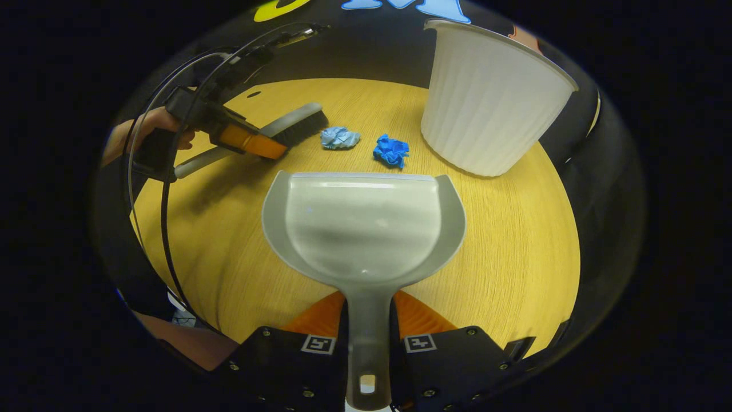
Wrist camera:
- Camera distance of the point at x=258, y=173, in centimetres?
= 25.0
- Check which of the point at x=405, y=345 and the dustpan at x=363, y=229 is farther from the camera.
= dustpan at x=363, y=229
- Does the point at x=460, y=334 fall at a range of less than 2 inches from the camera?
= no
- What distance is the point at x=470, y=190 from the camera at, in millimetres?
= 226
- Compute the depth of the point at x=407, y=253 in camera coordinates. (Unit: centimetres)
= 16.8
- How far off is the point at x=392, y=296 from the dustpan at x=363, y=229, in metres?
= 0.079
